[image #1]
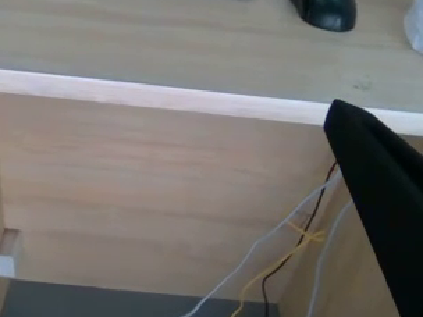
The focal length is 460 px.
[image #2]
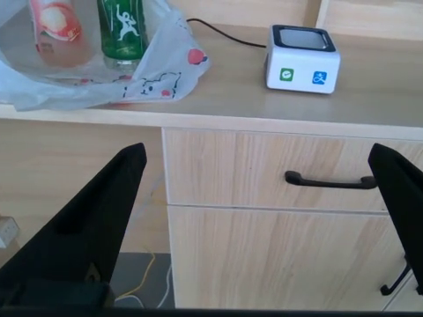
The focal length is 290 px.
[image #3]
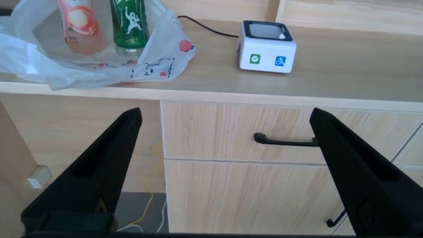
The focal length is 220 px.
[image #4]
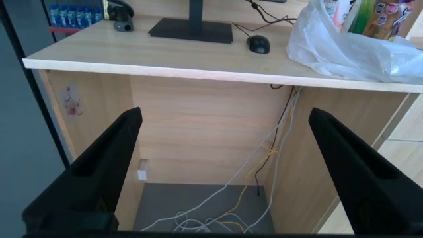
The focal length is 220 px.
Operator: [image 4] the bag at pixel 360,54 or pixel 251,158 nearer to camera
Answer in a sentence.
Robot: The bag at pixel 360,54 is closest.
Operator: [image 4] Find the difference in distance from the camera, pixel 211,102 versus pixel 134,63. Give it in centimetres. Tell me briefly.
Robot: 58.1 centimetres more distance.
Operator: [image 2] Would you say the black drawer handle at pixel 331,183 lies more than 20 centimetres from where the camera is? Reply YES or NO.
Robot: YES
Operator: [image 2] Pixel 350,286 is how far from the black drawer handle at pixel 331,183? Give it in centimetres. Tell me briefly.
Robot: About 31.1 centimetres apart.
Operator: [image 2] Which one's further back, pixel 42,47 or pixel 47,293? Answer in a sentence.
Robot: My answer is pixel 42,47.
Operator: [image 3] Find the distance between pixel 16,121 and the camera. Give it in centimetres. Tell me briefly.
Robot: Roughly 93.8 centimetres.
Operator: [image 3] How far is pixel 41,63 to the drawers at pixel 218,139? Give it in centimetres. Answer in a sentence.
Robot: That's roughly 27.2 centimetres.
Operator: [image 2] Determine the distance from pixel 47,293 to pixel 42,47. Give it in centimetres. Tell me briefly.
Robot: Straight line: 45.4 centimetres.
